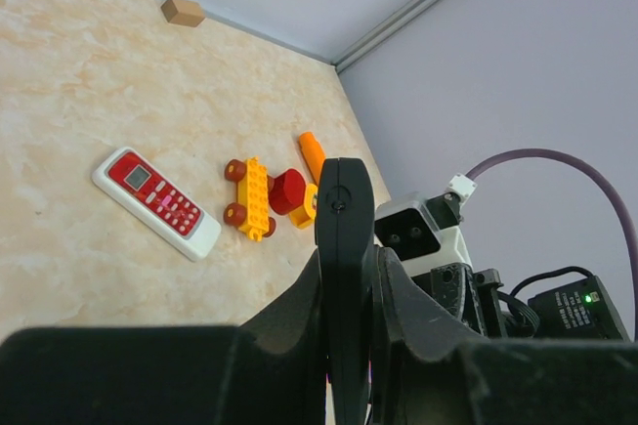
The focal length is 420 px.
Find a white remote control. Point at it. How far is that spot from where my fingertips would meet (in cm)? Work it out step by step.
Where the fingertips would meet: at (356, 257), depth ≈ 14.9 cm
White remote control: at (126, 177), depth ≈ 40.5 cm
Ahead = object depth - fingertip depth = 40.5 - 14.9 = 25.6 cm
Right of the fingertips ≈ -22.2 cm
Down from the fingertips ≈ -4.3 cm
Distance = √(ahead² + right² + down²) = √(25.6² + (-22.2)² + (-4.3)²) = 34.2 cm
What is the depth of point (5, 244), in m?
0.317
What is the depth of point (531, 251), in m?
0.812
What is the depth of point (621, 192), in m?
0.728
